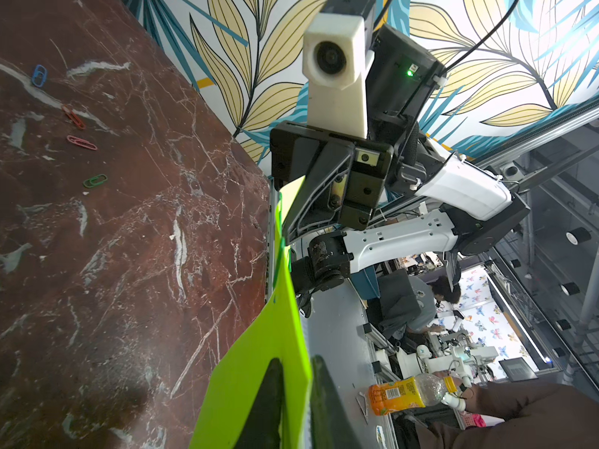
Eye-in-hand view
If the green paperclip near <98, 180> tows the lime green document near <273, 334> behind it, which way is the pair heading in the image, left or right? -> left
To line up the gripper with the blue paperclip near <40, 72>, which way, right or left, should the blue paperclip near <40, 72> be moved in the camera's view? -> right
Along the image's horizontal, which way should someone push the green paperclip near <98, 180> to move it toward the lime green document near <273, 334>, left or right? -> right
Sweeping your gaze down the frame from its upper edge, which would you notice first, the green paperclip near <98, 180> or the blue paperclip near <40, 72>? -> the blue paperclip
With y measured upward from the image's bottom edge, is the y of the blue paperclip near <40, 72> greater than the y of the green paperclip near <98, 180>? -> yes
